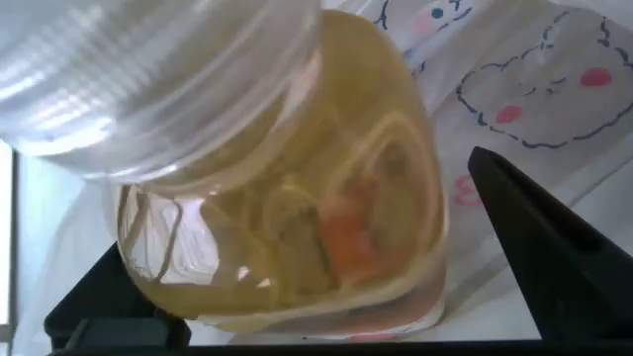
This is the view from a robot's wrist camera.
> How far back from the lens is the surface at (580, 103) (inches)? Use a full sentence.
Along the camera's viewing axis, the surface at (580, 103) is 6 inches out.
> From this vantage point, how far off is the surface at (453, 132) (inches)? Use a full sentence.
The camera is separated from the surface at (453, 132) by 7 inches.
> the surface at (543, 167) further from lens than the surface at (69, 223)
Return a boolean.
false
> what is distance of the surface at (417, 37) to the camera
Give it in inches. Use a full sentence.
By my estimate, the surface at (417, 37) is 6 inches from the camera.
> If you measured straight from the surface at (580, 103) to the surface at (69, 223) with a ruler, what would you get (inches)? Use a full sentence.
Measured point to point, the surface at (580, 103) and the surface at (69, 223) are 11 inches apart.
